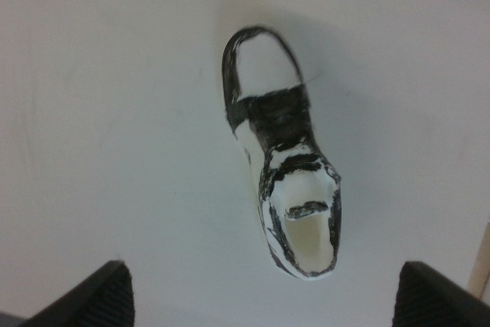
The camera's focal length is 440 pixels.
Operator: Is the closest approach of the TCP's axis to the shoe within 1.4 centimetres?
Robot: No
